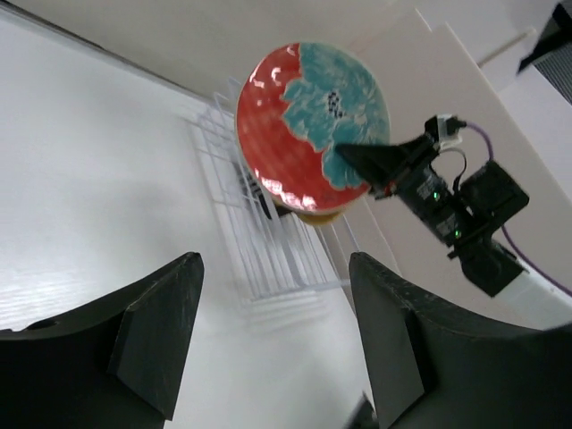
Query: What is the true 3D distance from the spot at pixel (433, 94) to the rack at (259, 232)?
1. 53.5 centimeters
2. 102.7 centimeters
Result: 1
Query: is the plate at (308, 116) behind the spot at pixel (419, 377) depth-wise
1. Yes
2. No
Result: 1
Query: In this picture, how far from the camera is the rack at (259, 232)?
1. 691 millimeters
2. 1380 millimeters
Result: 1
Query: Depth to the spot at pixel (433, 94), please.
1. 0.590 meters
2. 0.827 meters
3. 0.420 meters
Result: 2
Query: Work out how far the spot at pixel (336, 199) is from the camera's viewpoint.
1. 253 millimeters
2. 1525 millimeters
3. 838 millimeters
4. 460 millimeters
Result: 4
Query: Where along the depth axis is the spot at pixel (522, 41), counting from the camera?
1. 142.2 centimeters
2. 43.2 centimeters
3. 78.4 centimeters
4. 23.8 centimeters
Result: 1
